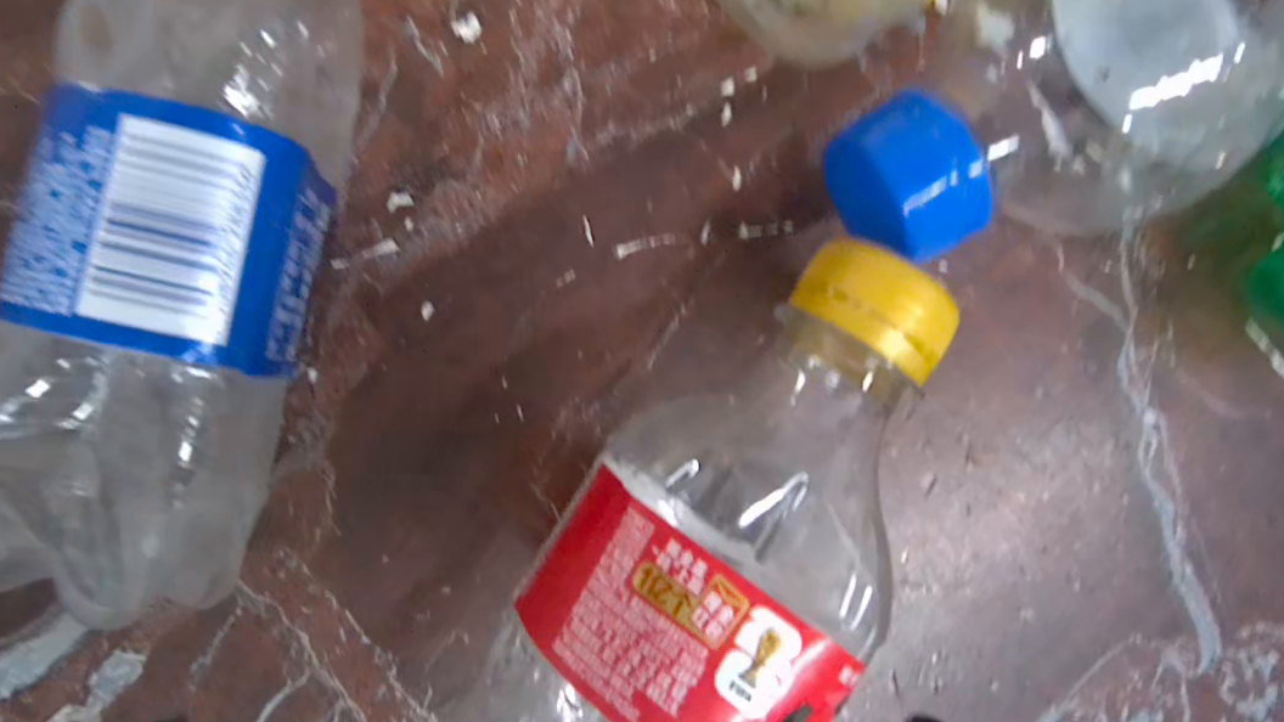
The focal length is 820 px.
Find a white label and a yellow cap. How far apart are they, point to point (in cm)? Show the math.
White label: pixel (186, 178), depth ≈ 14.2 cm
Yellow cap: pixel (859, 289), depth ≈ 15.5 cm
Gap in the image plane ≈ 12.3 cm
Depth gap = 15.5 - 14.2 = 1.3 cm
Total distance = sqrt(gap in the image plane^2 + depth gap^2) = sqrt(12.3^2 + 1.3^2) = 12.4 cm
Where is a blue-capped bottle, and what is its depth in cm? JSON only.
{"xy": [105, 446], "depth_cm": 14.1}
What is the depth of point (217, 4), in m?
0.15
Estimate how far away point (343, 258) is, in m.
0.20
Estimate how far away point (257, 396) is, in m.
0.16
